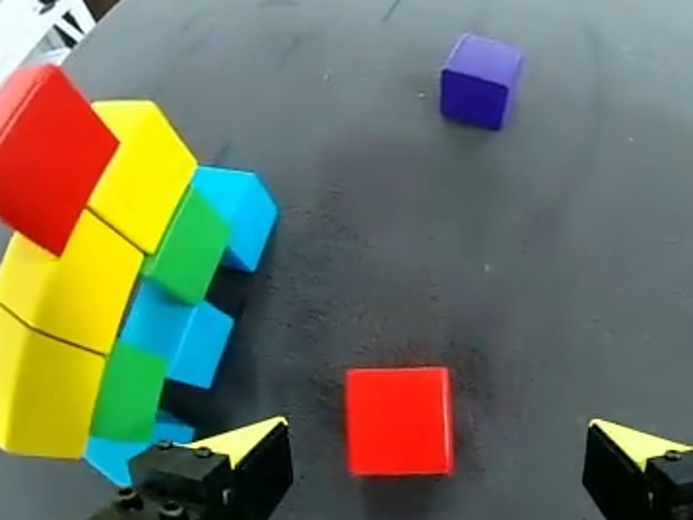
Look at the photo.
Range to the spot at pixel (385, 354)? Measure in cm. No need to be exact.
approx. 15 centimeters
How far off is the spot at pixel (400, 222) from whoever took this picture? Measure in cm. No need to be exact.
approx. 17 centimeters
The table @ (631, 231) and the spot at pixel (175, 206): which of them is farther from the lens?
the table @ (631, 231)
Tell me the distance from the camera to the spot at pixel (336, 115). Measure in cm. No need to be exact.
approx. 20 centimeters
Compute the depth of the spot at pixel (183, 266) in camera coordinates. Measure in cm. No need to be exact.
approx. 12 centimeters
What's the depth to the spot at pixel (220, 511)? Measure in cm. No need to be exact.
approx. 7 centimeters
I want to know how far the spot at pixel (344, 173) is from the camera. Measure in cm. No need to be exact.
approx. 18 centimeters
need distance the spot at pixel (175, 206) to the table @ (631, 231)
Measure in cm. No need to be exact.
approx. 17 centimeters
